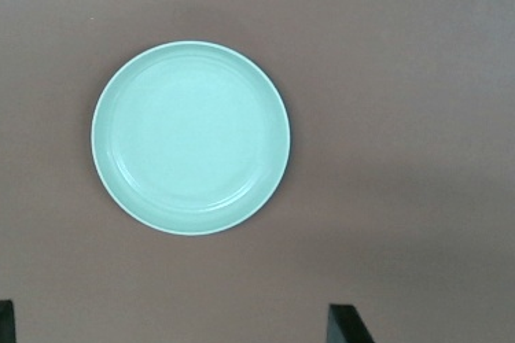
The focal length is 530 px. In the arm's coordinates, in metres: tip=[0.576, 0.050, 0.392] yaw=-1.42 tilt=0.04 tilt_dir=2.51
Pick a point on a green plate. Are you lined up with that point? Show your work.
Green plate: pixel (190, 137)
Where the gripper would land: (207, 125)
Offset right in the image: about -0.018 m
Offset up in the image: about -0.012 m
Image right, in the arm's axes = (cos(yaw), sin(yaw)) = (cos(-1.42), sin(-1.42)) = (0.150, -0.989)
Image up, in the arm's axes = (-sin(yaw), cos(yaw)) = (0.989, 0.150)
Move = offset right * image right + offset up * image up = -0.018 * (0.150, -0.989) + (-0.012) * (0.989, 0.150) = (-0.015, 0.016) m
Target = tip + move = (0.576, 0.050) + (-0.015, 0.016) = (0.561, 0.066) m
Distance to move = sqrt((-0.015)^2 + 0.016^2) = 0.022 m
Lined up (within 0.02 m)? 0.022 >= 0.02, so no
